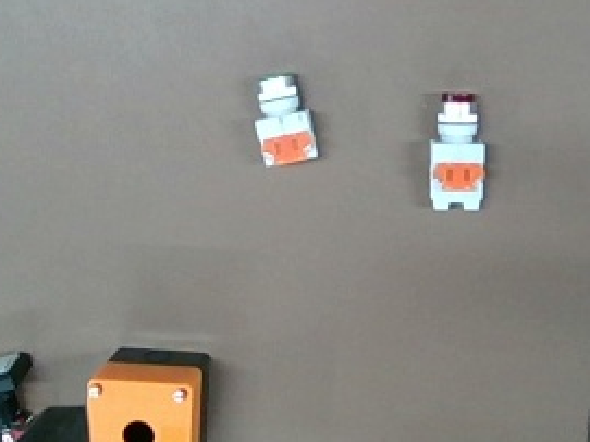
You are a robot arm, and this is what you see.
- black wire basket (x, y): not in frame
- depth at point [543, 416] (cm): 64.4
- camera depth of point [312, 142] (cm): 59.3
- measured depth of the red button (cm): 57.9
